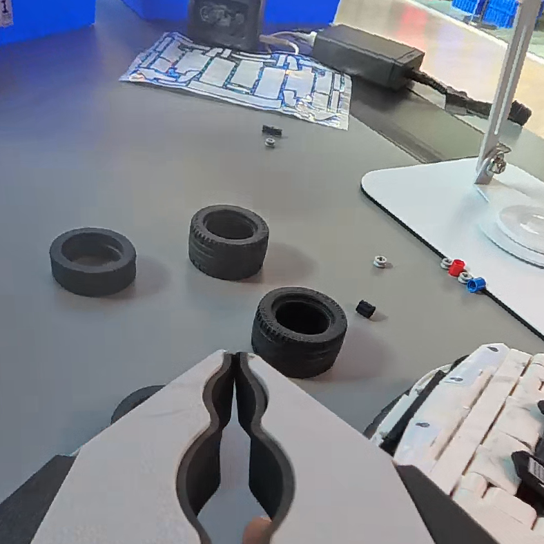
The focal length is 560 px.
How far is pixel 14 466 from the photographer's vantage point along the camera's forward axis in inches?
7.46

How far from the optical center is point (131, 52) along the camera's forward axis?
59.8 centimetres

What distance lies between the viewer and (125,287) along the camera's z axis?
29.0 cm

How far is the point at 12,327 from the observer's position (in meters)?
0.25

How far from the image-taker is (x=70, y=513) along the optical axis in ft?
0.25

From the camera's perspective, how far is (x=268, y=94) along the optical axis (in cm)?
56.2

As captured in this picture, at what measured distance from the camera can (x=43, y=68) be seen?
1.712 ft
